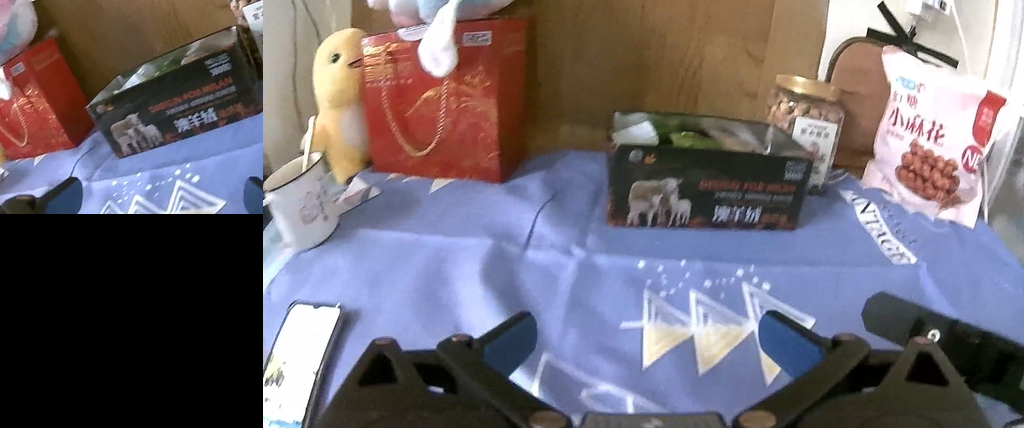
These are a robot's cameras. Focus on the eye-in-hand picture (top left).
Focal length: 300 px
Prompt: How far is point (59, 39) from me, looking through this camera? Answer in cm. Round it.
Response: Somewhere near 58 cm.

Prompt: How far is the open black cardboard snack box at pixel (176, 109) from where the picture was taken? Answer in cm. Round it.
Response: Maybe 33 cm.

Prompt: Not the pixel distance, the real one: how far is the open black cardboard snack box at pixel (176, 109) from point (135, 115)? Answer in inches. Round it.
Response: Somewhere around 2 in.

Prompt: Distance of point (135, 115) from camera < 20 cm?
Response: no

